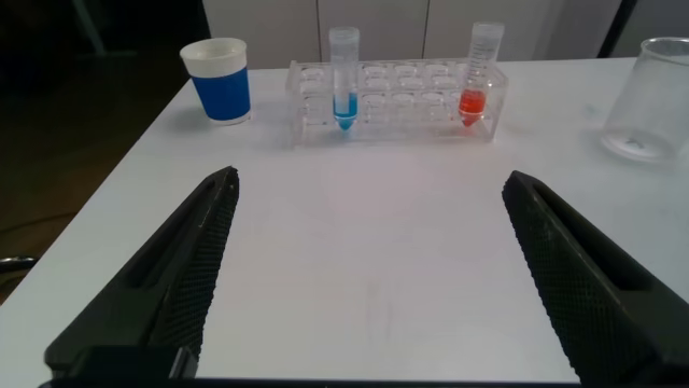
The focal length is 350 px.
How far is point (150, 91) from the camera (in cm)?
235.9
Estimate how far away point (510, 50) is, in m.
1.114
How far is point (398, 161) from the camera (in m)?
0.386
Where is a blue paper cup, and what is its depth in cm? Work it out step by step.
Position in the image: (226, 85)
Edge pixels: (212, 39), (218, 122)
Apparent size = sqrt((218 - 212)**2 + (122 - 39)**2) = 83 px
Physical size ~ 10.6 cm
Distance = focal length * physical size / apparent size = 350 * 10.6 / 83 = 44.7 cm
